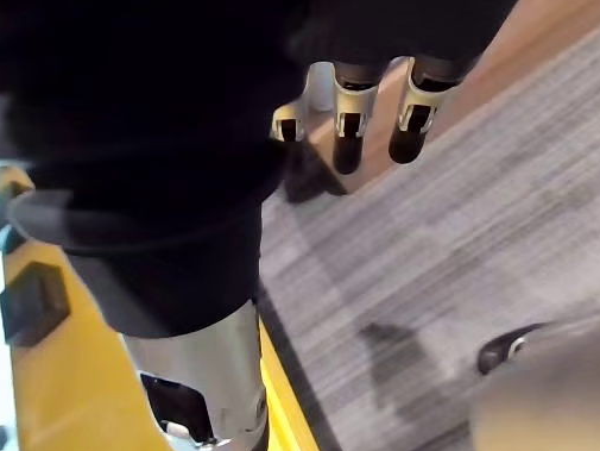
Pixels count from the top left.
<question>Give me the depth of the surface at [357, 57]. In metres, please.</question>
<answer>0.083m.</answer>
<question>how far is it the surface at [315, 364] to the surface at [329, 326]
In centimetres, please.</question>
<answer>7.3cm.</answer>
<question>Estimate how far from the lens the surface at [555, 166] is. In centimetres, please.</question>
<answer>58.4cm.</answer>
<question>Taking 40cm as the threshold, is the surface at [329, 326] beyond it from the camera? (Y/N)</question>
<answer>Y.</answer>
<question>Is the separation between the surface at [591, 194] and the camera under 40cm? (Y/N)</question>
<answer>N.</answer>
